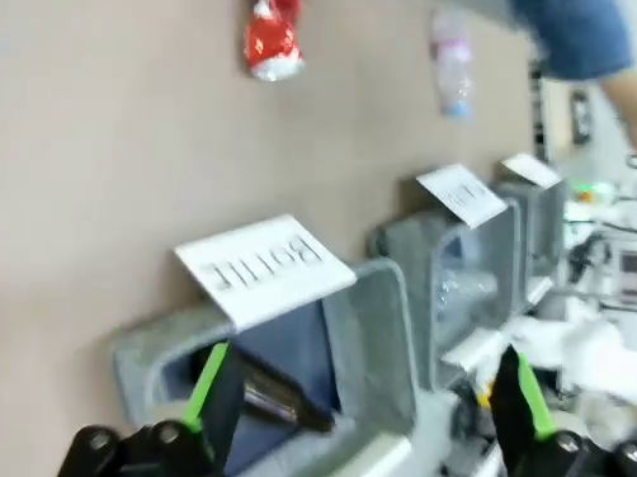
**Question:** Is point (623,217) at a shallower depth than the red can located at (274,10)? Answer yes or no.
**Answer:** no

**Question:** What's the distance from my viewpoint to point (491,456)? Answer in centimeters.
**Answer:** approximately 114.9 cm

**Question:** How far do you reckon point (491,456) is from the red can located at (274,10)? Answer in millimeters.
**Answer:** approximately 1247 mm

